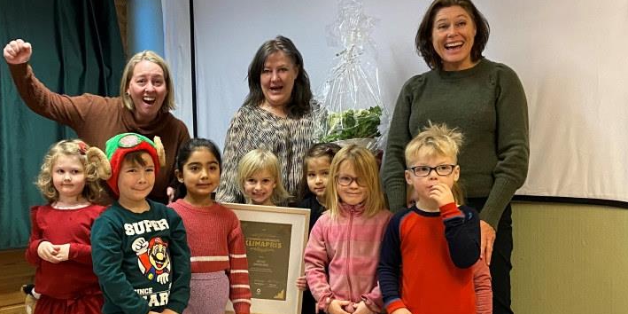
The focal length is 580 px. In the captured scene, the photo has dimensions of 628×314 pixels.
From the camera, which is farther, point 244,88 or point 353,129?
point 244,88

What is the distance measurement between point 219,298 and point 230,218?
10.7 inches

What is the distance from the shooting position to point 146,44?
352 centimetres

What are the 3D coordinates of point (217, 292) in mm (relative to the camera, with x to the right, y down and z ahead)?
(-323, 452, 1937)

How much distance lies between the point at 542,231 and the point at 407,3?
110cm

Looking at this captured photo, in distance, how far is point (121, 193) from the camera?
5.69ft

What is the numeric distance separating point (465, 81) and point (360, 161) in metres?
0.47

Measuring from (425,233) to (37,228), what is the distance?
51.4 inches

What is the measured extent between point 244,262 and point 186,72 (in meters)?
1.65

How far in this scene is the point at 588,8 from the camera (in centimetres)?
212

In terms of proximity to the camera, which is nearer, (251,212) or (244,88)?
(251,212)

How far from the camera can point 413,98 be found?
6.76 feet

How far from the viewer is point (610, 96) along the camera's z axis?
208 centimetres

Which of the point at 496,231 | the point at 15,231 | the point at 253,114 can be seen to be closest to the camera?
the point at 496,231

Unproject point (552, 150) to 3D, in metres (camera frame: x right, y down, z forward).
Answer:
(0.90, -0.02, 2.20)

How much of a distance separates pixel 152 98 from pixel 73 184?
1.42ft

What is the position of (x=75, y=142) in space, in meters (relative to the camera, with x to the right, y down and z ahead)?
(-0.85, -0.05, 2.06)

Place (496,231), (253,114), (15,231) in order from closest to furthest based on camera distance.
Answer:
(496,231) → (253,114) → (15,231)

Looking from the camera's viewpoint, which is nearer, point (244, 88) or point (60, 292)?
point (60, 292)

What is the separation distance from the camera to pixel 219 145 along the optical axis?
10.7 ft

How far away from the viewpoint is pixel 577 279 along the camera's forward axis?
7.11ft

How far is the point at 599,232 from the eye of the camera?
213 cm

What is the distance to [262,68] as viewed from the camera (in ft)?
7.67
